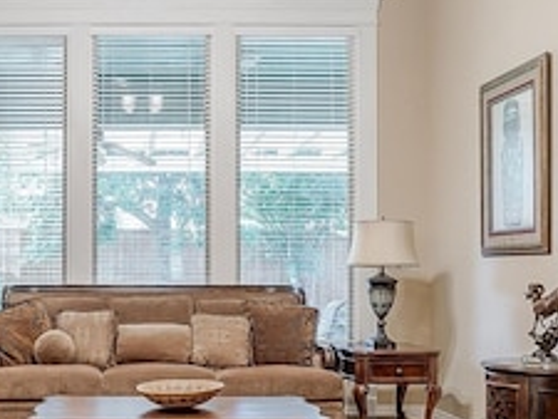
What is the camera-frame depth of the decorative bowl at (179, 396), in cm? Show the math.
Edge pixels: (136, 389), (222, 389)
True size across the line of sight: about 38.1 cm
Size in pixels = 222 - 136 = 86 px
Focal length: about 820 px
Depth = focal length * true size / size in pixels = 820 * 38.1 / 86 = 363.3 cm
